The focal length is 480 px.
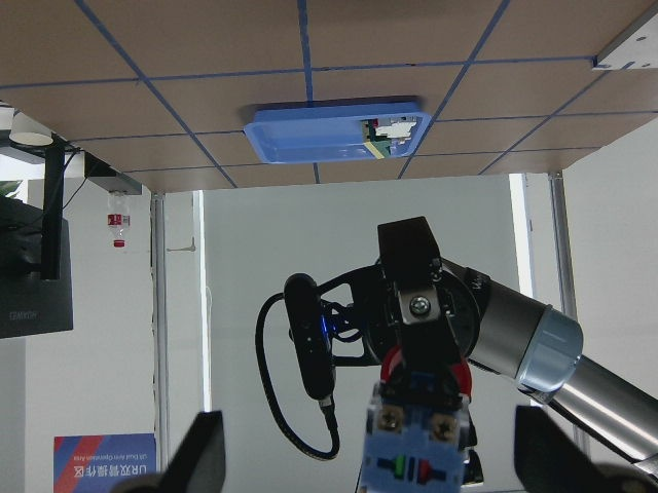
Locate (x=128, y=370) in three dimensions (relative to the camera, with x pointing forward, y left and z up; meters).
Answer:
(2.472, 1.051, -0.641)

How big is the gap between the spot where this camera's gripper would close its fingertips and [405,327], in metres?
0.043

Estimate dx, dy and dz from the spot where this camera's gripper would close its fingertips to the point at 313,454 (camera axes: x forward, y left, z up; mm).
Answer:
(198, 25, -98)

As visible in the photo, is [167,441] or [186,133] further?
[167,441]

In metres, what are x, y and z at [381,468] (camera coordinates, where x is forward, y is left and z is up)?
(0.134, -0.014, -0.062)

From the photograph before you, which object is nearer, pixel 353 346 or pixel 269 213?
pixel 353 346

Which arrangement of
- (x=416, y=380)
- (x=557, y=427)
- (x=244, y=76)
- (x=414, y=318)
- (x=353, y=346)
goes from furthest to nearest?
(x=244, y=76), (x=353, y=346), (x=414, y=318), (x=416, y=380), (x=557, y=427)

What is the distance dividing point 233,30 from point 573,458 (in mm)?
594

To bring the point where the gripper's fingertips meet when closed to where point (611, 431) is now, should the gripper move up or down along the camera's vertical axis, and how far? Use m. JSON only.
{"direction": "down", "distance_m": 0.136}

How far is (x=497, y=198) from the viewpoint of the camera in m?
2.466

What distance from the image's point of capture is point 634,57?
691 millimetres

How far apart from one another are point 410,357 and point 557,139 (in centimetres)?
108.9

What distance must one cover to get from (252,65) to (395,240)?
0.525m

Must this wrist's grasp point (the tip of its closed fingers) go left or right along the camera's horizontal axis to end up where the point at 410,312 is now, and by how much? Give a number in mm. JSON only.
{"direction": "right", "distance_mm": 21}

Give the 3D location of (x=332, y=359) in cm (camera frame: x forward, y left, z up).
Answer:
(33.0, -0.1, -7.9)

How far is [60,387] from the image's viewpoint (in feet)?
8.097

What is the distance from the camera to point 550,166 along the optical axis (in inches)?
53.27

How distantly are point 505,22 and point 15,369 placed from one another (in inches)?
109.87

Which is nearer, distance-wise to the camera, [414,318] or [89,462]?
[414,318]

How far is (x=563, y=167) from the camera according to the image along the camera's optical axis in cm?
137.8

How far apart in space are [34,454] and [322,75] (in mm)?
2649

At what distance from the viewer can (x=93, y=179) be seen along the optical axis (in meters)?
1.249

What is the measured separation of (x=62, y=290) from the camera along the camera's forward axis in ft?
4.161

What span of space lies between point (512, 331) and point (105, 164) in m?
1.132

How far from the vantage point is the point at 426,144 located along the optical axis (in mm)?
1082

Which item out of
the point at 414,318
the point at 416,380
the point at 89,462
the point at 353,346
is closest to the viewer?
the point at 416,380

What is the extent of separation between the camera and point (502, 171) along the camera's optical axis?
1.378m
